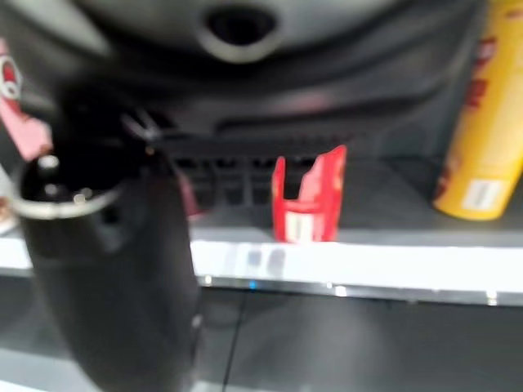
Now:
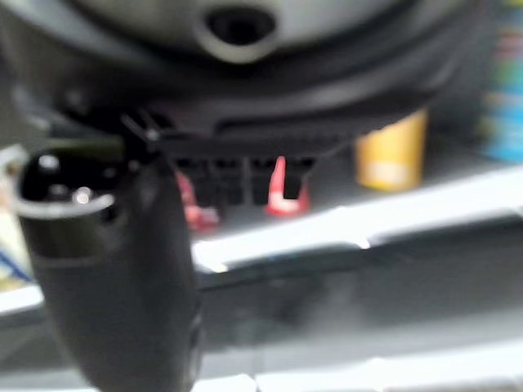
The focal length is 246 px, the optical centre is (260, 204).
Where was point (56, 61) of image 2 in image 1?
on the gripper
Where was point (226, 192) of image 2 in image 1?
on the gripper
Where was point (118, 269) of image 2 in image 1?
on the gripper
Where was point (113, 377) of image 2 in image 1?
on the gripper
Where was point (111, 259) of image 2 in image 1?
on the gripper
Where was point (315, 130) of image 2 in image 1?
on the gripper
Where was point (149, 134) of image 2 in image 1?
on the gripper
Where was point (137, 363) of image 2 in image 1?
on the gripper
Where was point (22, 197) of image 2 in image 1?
on the gripper
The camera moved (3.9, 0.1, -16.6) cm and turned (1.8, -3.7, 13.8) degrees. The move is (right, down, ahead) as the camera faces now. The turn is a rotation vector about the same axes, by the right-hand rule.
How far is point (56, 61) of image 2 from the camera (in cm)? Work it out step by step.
Match in image 1: it moves with the camera, so can't triangulate
Depth ~ 3.9 cm
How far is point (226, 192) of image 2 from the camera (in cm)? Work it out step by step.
Match in image 1: it moves with the camera, so can't triangulate
Depth ~ 9.2 cm
